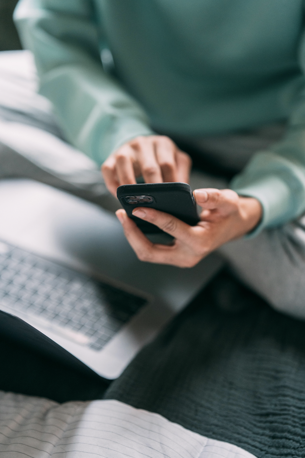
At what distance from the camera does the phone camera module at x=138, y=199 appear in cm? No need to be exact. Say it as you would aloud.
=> Fifty centimetres.
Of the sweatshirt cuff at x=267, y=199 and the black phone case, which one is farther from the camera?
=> The sweatshirt cuff.
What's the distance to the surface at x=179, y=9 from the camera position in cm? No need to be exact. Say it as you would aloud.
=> Sixty-nine centimetres.
